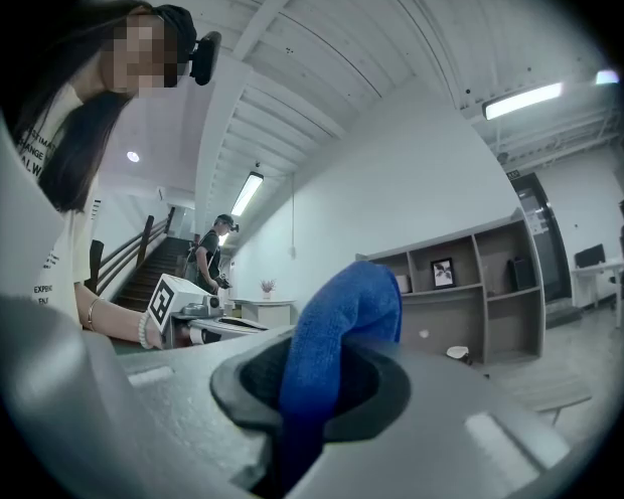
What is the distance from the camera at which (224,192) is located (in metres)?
2.565

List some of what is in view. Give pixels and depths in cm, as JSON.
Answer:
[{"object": "cloth", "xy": [334, 337], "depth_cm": 7.5}]

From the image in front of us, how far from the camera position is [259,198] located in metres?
2.875

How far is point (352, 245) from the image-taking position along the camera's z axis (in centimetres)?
117.7

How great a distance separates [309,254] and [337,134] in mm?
1400

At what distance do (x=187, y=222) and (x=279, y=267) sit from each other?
3.551 metres

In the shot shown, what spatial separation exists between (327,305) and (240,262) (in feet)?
14.112

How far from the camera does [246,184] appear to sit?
1.925 metres

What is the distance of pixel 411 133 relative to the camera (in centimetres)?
86.1

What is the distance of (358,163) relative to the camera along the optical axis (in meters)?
1.246

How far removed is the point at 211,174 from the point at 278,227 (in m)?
1.276

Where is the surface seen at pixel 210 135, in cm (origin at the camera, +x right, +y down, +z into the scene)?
(-112.5, -126.8, 126.9)

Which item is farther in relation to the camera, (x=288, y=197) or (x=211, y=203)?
(x=211, y=203)

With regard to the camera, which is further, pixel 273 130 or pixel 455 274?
pixel 273 130

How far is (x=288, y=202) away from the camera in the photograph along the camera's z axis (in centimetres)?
220.3

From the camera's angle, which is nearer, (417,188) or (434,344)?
(434,344)

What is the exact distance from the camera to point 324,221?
4.904 ft

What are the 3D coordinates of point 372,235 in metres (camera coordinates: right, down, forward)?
(0.440, -0.099, 1.046)
